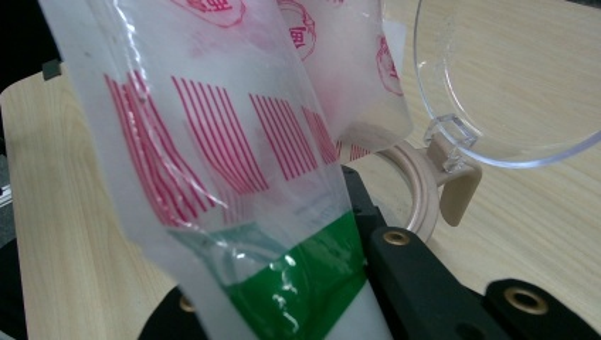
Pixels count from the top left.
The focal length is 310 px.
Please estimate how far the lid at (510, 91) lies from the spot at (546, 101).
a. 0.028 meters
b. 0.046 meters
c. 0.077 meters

a.

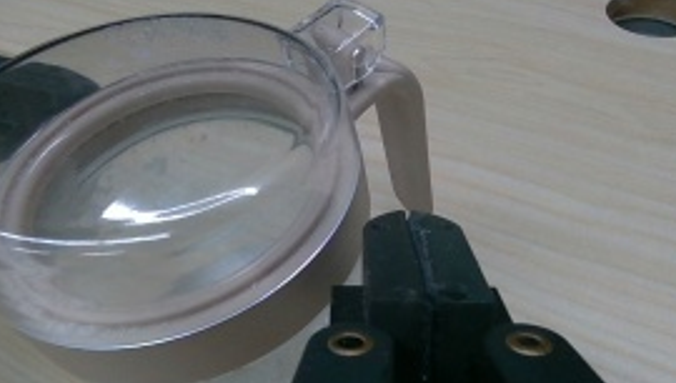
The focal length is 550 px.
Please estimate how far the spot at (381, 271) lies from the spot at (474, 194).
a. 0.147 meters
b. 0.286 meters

a.

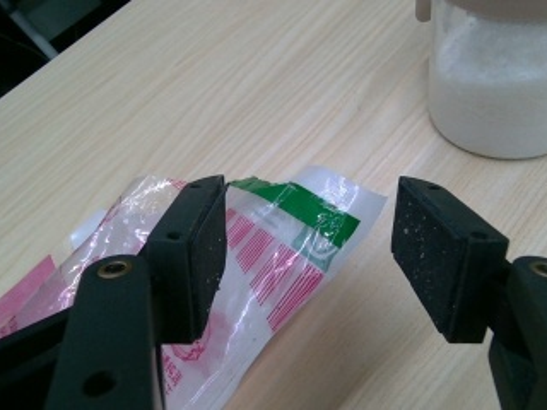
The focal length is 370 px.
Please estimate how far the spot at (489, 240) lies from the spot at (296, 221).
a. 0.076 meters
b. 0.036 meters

a.

